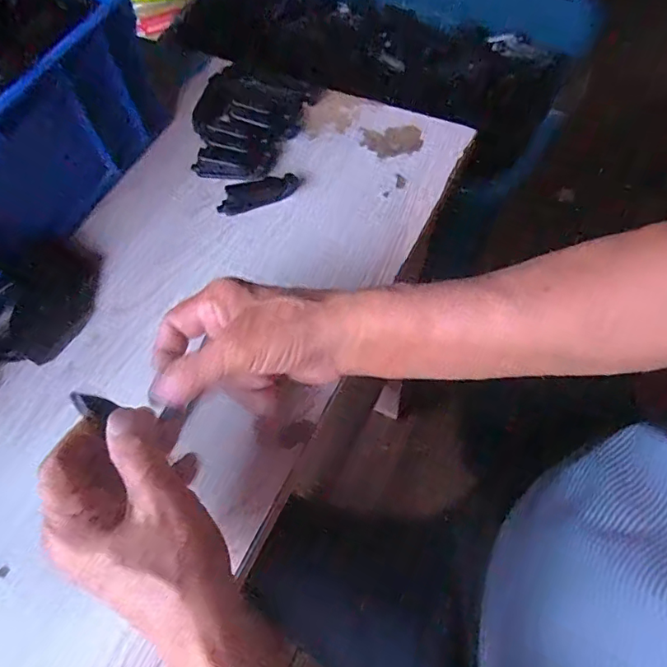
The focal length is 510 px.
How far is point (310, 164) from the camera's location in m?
0.483

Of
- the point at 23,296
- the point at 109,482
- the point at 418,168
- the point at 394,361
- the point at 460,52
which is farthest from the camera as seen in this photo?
the point at 460,52

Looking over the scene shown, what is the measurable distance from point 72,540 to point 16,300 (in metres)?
0.252

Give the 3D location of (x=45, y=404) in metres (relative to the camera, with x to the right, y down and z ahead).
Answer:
(-0.221, 0.055, 0.390)

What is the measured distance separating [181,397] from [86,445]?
55 mm

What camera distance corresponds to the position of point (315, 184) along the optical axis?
47.3 cm

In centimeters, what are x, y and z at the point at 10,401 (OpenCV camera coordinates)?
(-25.0, 5.2, 39.1)

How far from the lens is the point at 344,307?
0.299 m

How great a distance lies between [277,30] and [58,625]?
3.145 ft

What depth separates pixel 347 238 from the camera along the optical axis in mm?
462

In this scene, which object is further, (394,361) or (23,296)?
(23,296)

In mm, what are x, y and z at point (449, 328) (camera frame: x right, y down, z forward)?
(67, -3, 295)

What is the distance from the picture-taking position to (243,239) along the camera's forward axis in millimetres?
460

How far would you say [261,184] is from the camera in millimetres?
471

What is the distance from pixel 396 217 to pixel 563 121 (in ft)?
1.806

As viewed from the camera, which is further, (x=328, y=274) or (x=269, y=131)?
(x=269, y=131)

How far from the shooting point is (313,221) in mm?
466

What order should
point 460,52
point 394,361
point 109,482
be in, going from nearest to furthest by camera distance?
point 109,482 → point 394,361 → point 460,52

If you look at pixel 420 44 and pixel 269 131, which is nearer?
pixel 269 131

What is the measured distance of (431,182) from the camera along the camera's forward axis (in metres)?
0.471

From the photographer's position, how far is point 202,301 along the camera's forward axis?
32.1cm

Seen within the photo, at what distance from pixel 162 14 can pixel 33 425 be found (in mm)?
1998

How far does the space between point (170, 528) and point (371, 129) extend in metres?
0.416
